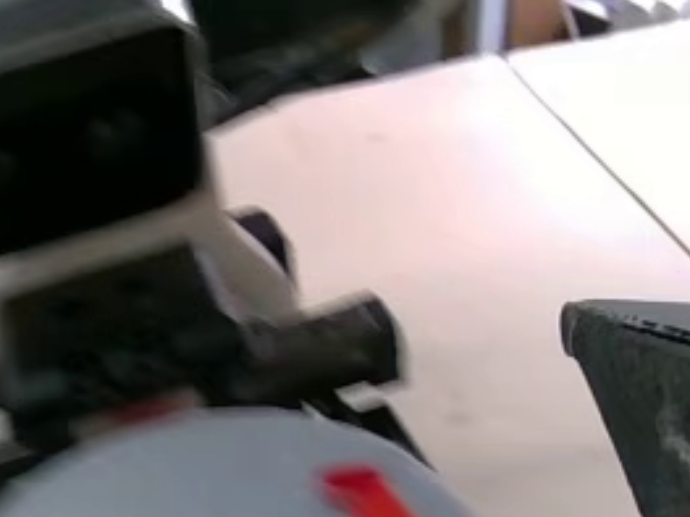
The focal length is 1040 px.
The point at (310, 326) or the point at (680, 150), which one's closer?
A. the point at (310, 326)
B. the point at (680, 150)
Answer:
A
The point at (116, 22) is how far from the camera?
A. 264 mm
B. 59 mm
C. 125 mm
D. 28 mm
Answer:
C
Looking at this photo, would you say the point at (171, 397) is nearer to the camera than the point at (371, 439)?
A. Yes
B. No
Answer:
B
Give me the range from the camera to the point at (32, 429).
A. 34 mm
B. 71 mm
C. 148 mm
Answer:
C
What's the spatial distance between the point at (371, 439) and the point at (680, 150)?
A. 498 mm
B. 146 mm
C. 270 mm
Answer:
A
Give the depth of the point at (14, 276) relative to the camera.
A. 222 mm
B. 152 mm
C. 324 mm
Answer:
B
